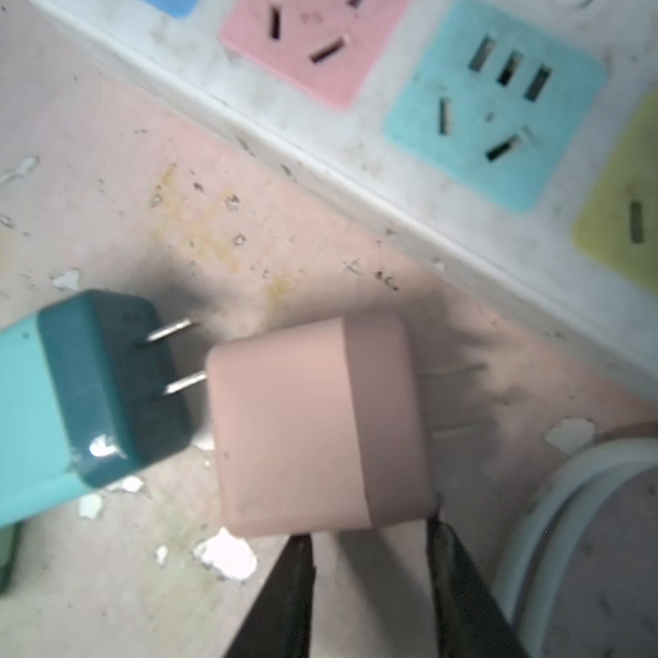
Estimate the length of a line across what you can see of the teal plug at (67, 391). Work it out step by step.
Actual size ≈ 3.9 cm
Edge pixels: (35, 312), (106, 485)
Apparent size = √((106 − 35)² + (485 − 312)²) = 187 px
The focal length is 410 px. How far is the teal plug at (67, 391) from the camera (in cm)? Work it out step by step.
Depth = focal length × actual size ÷ apparent size = 410 × 3.9 ÷ 187 = 8.6 cm
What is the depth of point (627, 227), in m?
0.081
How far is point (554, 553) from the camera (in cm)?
10.2
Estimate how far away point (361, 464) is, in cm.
8.4
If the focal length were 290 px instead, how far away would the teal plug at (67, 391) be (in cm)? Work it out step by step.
Depth = focal length × actual size ÷ apparent size = 290 × 3.9 ÷ 187 = 6.0 cm
